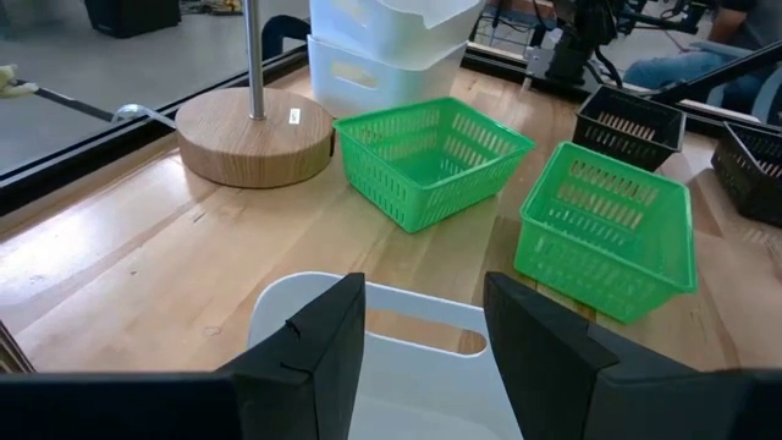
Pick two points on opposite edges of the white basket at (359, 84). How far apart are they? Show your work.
True span ≈ 16.3 cm
Opposite edges: (310, 75), (453, 82)
Apparent span = sqrt((453 - 310)^2 + (82 - 75)^2) = 143 px
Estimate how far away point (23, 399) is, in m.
0.035
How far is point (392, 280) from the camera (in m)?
0.288
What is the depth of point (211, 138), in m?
0.334
